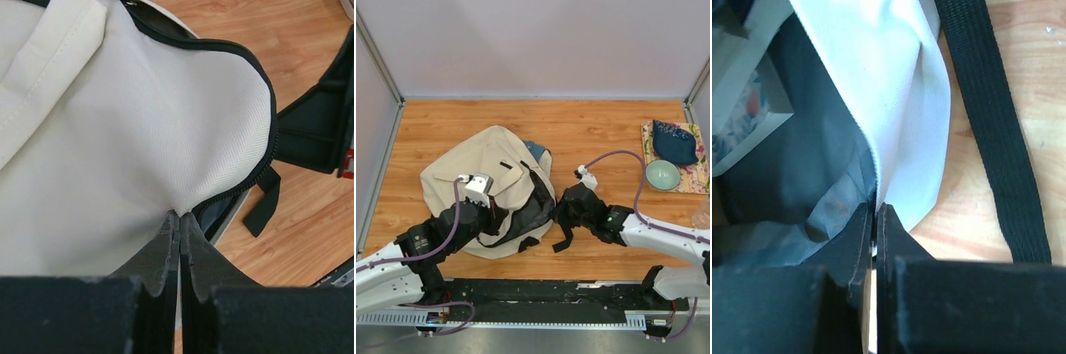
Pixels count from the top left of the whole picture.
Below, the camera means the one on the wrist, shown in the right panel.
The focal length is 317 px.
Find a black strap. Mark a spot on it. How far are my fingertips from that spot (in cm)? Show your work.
Where the fingertips would meet: pixel (861, 213), depth ≈ 14.9 cm
Black strap: pixel (996, 125), depth ≈ 18.3 cm
Ahead = object depth - fingertip depth = 18.3 - 14.9 = 3.4 cm
Right of the fingertips ≈ 7.7 cm
Down from the fingertips ≈ -4.7 cm
Straight-line distance = √(ahead² + right² + down²) = √(3.4² + 7.7² + (-4.7)²) = 9.6 cm
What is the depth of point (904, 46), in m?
0.151
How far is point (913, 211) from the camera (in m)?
0.211
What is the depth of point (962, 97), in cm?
19.1
